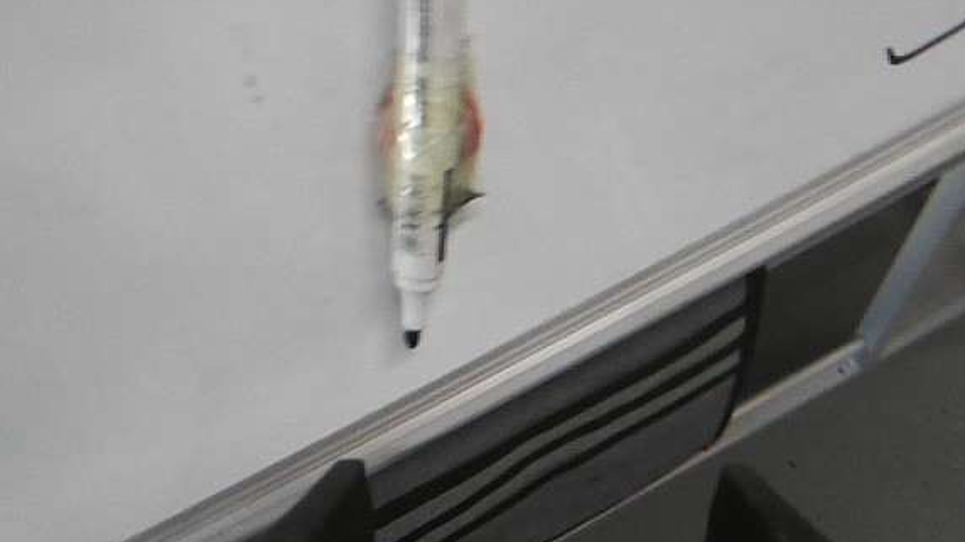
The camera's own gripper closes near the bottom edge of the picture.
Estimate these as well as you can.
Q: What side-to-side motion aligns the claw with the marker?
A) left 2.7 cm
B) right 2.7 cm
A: A
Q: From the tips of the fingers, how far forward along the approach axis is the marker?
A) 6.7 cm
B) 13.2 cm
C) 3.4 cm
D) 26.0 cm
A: B
